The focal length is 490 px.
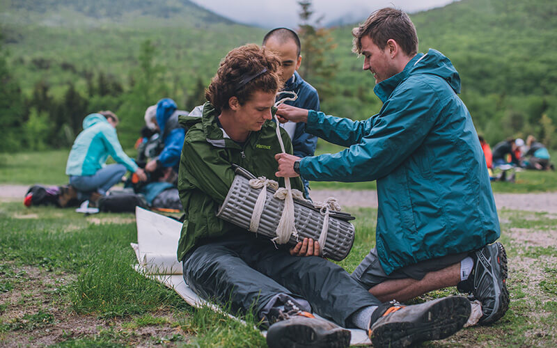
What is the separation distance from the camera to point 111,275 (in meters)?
3.61

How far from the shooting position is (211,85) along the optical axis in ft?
12.2

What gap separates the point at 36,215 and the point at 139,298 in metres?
6.87

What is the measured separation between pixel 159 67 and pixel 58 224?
25.0 meters

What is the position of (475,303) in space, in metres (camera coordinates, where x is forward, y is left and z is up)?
(3.20, -1.29, -0.85)

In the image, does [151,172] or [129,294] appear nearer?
[129,294]

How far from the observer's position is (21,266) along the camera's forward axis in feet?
15.4

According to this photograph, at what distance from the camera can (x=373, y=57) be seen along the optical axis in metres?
3.70

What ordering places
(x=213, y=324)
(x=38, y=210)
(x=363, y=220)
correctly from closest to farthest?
(x=213, y=324) → (x=363, y=220) → (x=38, y=210)

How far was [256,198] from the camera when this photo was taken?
3.44 m

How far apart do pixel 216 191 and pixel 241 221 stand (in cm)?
29

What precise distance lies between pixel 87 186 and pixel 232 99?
24.0 ft

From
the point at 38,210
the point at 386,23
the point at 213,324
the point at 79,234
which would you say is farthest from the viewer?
the point at 38,210

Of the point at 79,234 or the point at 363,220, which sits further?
the point at 363,220

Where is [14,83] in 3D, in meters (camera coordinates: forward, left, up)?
(28.61, 15.44, 5.28)

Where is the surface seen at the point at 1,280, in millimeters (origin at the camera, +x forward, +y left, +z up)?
(4148, 2351, -902)

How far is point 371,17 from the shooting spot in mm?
3697

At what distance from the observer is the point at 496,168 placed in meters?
21.8

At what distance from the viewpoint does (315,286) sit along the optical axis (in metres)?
3.36

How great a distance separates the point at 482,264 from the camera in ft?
10.8

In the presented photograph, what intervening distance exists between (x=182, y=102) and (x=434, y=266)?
65.0 meters

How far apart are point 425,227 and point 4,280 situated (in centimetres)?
346
